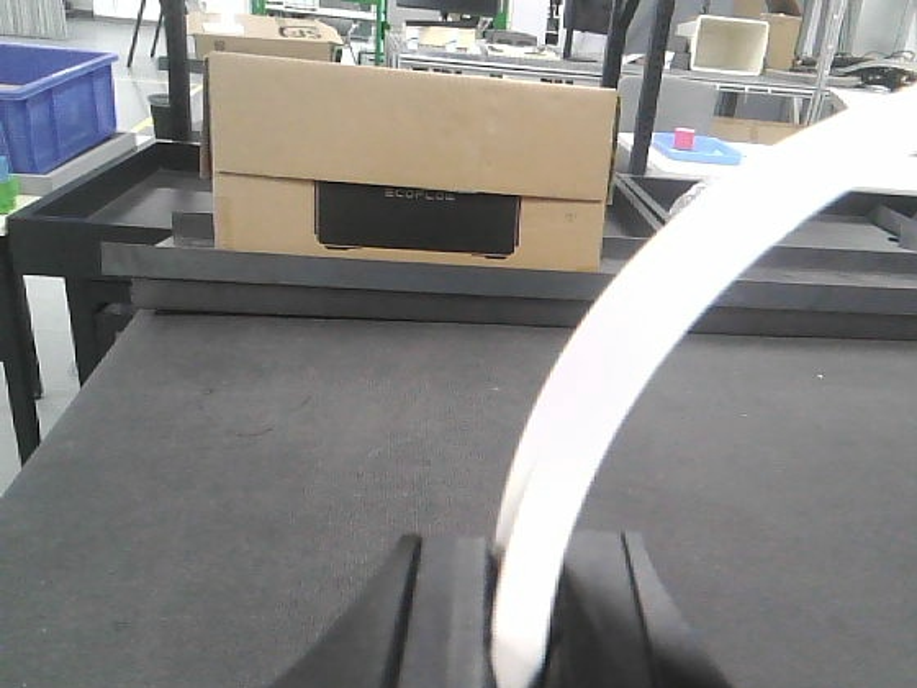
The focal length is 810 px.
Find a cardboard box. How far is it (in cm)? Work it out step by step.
Location: (372, 162)
Edges: (211, 150), (606, 186)
Size in pixels = √((606 - 211)² + (186 - 150)²) = 397 px
Actual size ≈ 46.8 cm
Distance from the camera = focal length × actual size / size in pixels = 810 × 46.8 / 397 = 95.5 cm
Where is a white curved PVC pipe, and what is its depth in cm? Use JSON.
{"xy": [744, 213], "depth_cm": 9.0}
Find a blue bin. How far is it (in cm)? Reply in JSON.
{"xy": [56, 90], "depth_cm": 147.2}
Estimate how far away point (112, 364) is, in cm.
84.8
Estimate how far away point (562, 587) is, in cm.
9.5
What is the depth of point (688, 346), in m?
1.037
